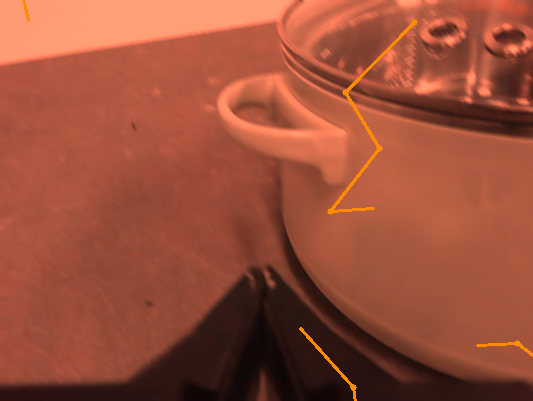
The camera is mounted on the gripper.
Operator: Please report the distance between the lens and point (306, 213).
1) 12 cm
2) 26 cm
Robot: 2
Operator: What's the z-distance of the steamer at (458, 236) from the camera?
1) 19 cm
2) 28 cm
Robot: 1
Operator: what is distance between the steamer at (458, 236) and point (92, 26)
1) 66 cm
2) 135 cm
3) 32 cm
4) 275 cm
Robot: 1
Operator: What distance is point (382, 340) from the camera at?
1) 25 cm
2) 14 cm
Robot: 1
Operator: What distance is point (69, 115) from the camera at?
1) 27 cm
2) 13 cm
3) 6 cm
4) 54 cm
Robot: 4
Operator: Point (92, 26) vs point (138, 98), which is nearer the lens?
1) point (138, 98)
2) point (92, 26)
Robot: 1
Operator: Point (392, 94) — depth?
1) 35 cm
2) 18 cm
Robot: 2
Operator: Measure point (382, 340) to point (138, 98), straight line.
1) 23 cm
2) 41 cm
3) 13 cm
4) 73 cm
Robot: 2
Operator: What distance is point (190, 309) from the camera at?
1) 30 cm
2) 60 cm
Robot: 1
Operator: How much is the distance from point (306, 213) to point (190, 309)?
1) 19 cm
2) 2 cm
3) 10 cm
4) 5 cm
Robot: 3
